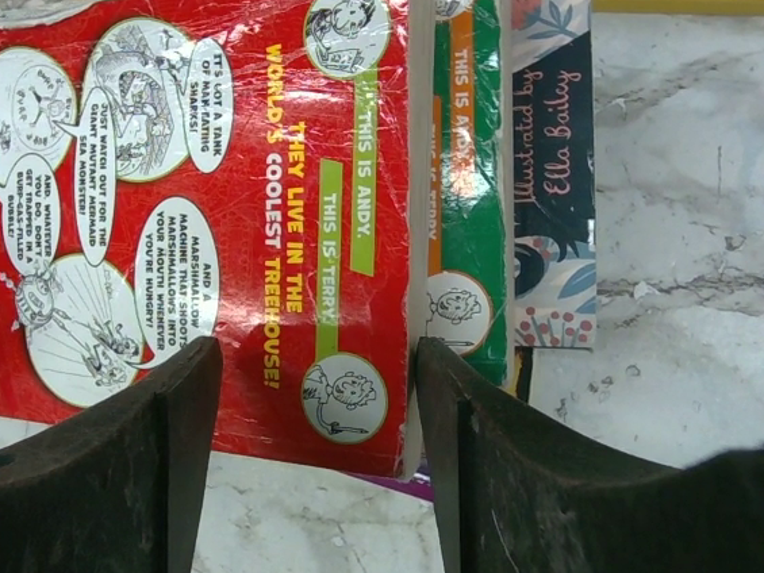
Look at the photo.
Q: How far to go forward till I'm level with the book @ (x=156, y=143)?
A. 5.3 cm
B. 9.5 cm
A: A
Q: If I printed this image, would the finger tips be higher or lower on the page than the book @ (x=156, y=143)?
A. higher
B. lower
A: B
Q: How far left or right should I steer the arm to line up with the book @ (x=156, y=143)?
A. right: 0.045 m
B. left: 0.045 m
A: B
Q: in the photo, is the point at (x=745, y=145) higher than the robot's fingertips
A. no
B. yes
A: B
